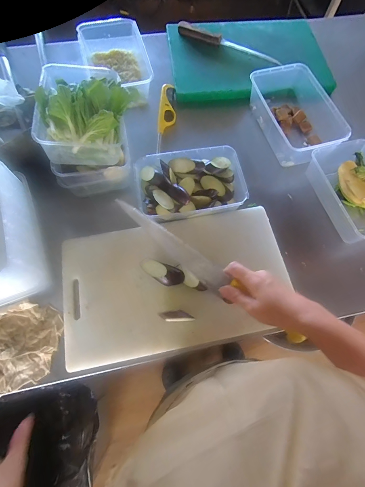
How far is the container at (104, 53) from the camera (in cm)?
66.1
